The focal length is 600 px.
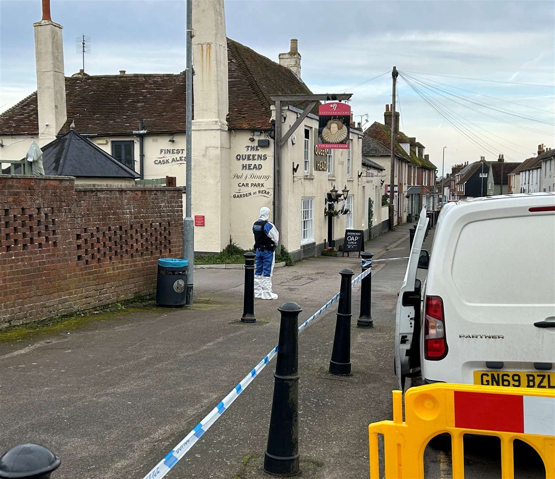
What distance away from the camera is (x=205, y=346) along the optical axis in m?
8.05

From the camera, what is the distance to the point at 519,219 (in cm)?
418

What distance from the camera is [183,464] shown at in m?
4.38

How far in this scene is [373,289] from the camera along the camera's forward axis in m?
14.8

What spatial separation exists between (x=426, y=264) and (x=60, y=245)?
5.84 m

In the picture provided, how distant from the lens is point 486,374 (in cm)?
427

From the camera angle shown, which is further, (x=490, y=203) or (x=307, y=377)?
(x=307, y=377)

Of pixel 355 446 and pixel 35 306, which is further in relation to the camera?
pixel 35 306

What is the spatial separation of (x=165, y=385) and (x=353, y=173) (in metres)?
24.2

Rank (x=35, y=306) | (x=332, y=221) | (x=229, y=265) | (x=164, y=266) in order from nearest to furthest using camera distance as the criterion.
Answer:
1. (x=35, y=306)
2. (x=164, y=266)
3. (x=229, y=265)
4. (x=332, y=221)

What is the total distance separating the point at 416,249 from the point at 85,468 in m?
3.49

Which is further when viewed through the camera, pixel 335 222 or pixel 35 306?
pixel 335 222

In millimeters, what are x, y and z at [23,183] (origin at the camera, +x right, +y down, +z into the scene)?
(-3732, -817, 8820)

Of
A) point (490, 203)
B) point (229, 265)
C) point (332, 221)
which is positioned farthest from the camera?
point (332, 221)

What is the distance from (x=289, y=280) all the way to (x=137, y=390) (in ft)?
33.8

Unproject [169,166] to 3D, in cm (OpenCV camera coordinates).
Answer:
(-368, -248, 2052)

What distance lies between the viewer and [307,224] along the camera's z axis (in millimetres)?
22750

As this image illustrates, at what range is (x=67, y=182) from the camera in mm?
9633

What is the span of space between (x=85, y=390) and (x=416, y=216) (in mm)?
56713

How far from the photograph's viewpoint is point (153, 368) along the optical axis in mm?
6902

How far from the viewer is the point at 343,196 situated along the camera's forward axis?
85.3ft

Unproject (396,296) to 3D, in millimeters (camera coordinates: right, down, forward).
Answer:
(2703, 1281, 13609)

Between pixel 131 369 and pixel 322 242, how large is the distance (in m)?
17.7
